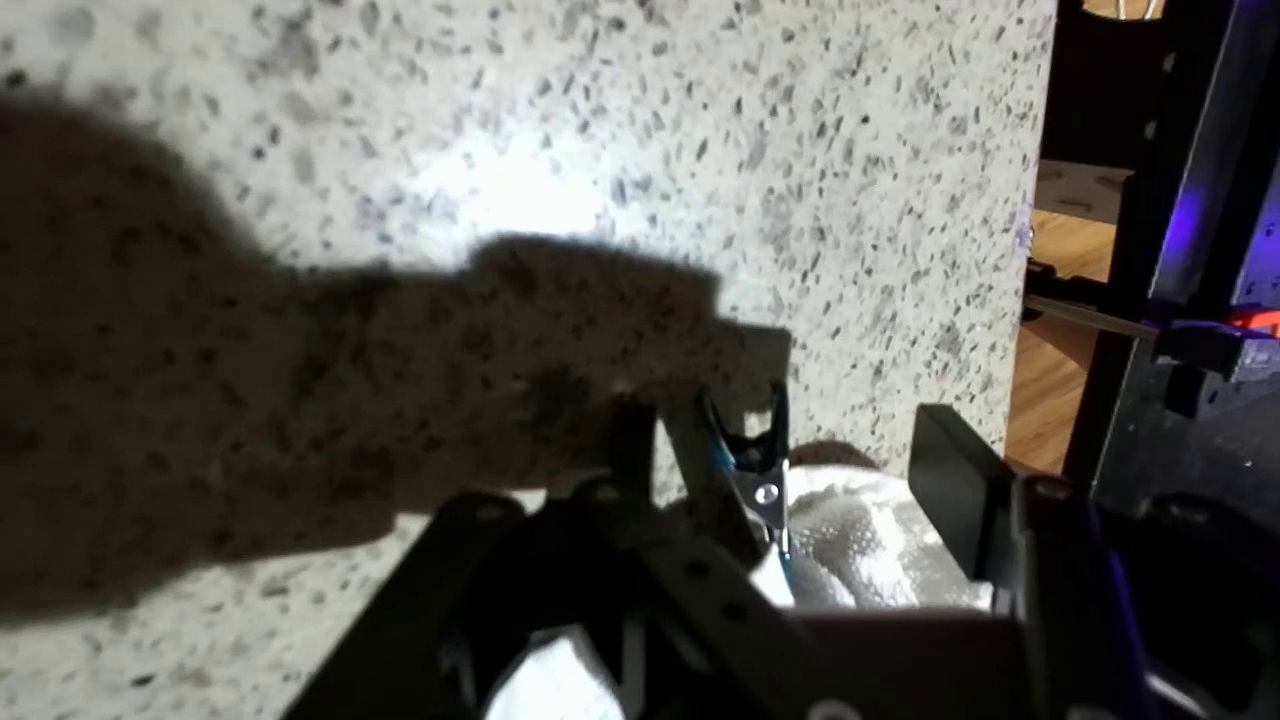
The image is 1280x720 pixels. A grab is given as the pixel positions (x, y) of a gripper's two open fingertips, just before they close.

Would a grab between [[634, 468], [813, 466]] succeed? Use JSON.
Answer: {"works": true}

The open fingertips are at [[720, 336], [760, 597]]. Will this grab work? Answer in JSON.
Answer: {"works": false, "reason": "blocked"}

